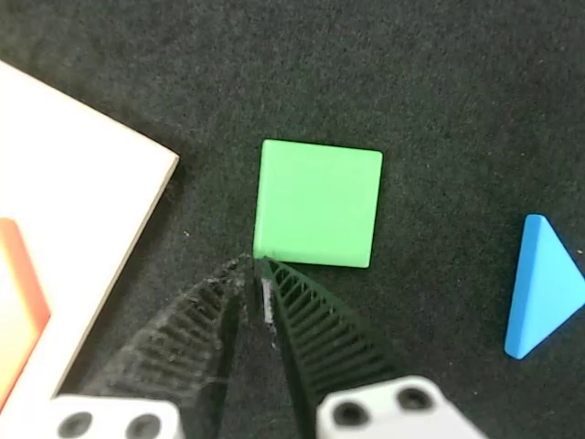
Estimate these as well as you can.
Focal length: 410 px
<question>Set the gripper width for the green square: how wide is it?</question>
<answer>3.7 cm.</answer>
<question>How far from the camera would you say the light blue triangle is?</question>
<answer>13.6 cm.</answer>
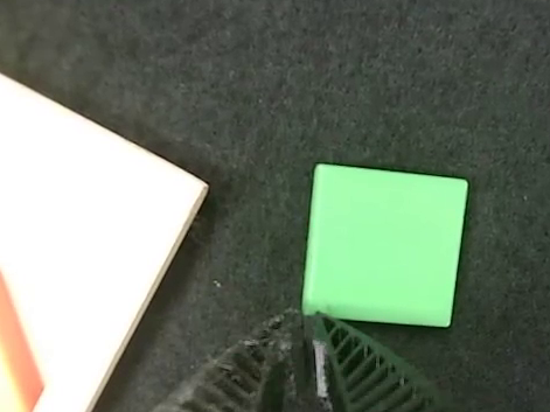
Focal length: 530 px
<question>How far from the camera would you say the green square is?</question>
<answer>12.6 cm.</answer>
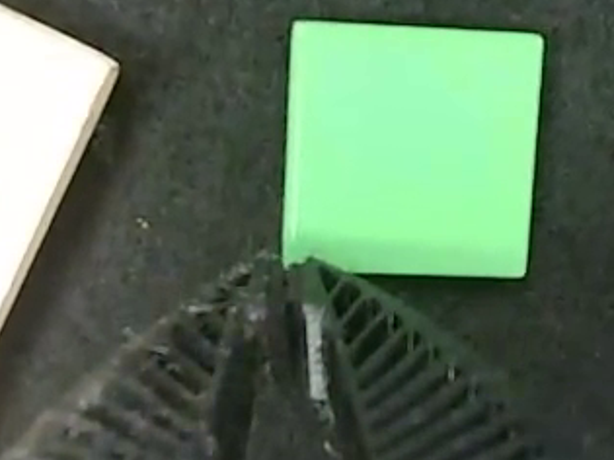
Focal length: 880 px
<question>How far from the camera would you say the green square is?</question>
<answer>12.8 cm.</answer>
